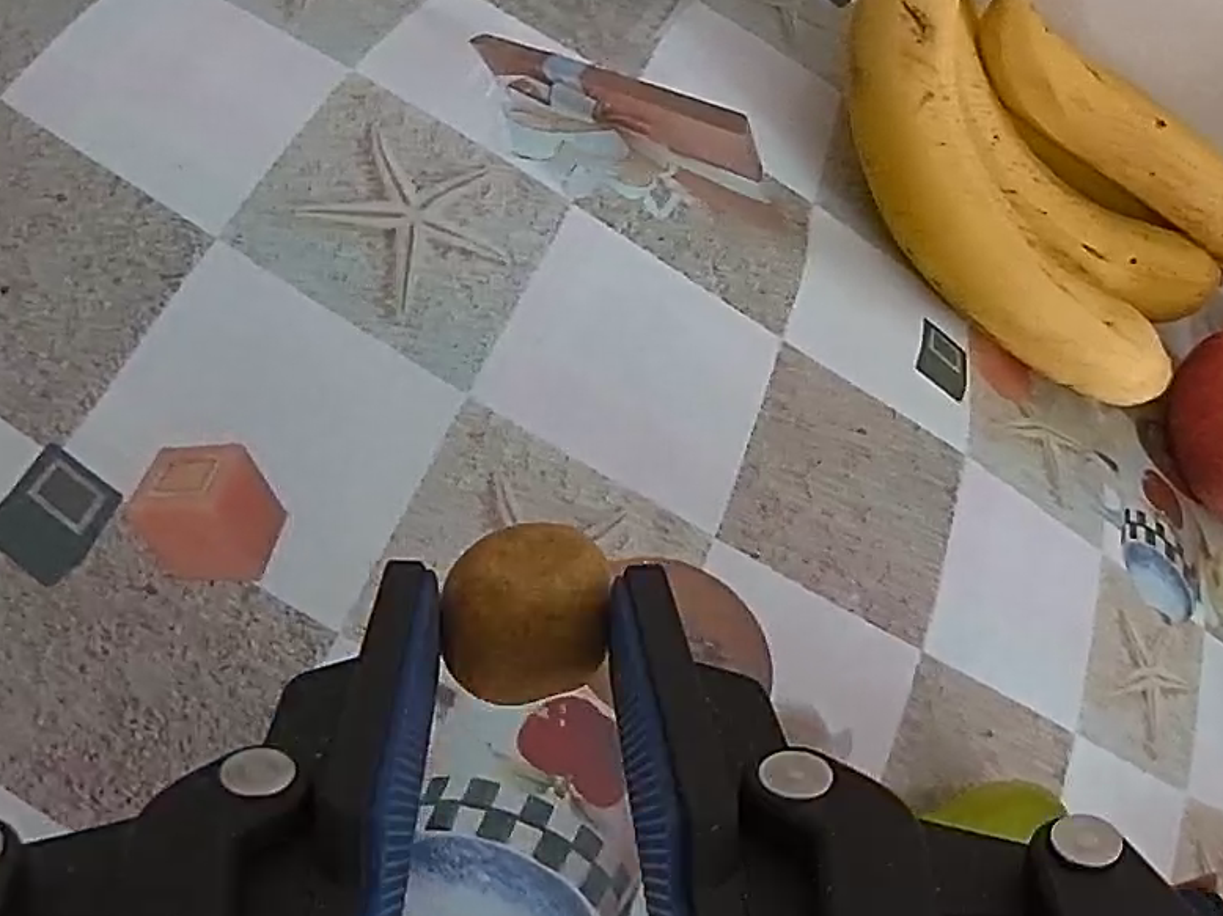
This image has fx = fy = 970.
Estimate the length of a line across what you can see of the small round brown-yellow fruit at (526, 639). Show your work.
Real size: about 2.5 cm
Endpoints: (526, 523), (526, 703)
Size in the image = 703 - 523 = 180 px
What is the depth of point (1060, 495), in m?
0.27
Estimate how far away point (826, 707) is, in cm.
20.9
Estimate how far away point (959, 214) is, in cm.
26.7
